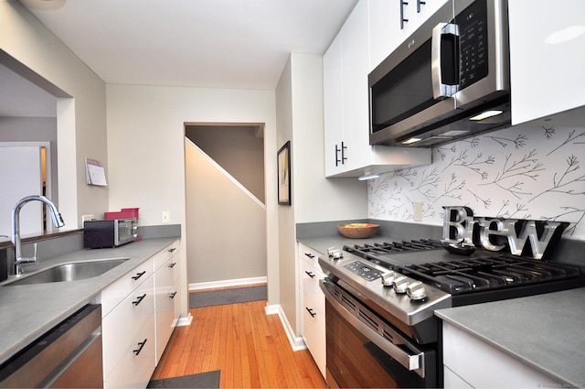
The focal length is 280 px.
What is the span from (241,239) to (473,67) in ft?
11.0

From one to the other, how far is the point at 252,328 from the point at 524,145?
7.81 ft

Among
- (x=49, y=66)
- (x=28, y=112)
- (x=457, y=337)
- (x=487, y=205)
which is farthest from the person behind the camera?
(x=28, y=112)

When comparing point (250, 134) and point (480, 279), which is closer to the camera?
point (480, 279)

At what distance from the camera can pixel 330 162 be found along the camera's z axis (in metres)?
2.11

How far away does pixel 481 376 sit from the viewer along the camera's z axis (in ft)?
2.06

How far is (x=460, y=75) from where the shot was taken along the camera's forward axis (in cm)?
92

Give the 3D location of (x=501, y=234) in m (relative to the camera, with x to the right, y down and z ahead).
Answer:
(0.87, 0.17, 1.16)

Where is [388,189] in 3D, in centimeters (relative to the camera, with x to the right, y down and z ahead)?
(71, -3, 208)

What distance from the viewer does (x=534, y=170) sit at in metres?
1.08

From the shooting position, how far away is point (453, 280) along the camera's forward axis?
0.82m

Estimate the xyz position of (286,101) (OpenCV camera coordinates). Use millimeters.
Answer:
(-51, -802, 2404)

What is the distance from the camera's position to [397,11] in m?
1.24

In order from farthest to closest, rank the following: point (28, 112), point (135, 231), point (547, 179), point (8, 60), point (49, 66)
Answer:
point (28, 112), point (135, 231), point (49, 66), point (8, 60), point (547, 179)

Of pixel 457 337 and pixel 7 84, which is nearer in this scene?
pixel 457 337

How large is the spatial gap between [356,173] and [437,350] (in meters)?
1.40

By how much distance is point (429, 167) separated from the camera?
65.2 inches

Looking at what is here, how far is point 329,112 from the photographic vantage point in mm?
2100

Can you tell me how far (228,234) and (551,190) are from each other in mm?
3341

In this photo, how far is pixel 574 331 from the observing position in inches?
23.4

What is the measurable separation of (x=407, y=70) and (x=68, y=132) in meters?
2.33

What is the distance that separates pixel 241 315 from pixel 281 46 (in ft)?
8.14

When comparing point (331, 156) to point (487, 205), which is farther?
point (331, 156)
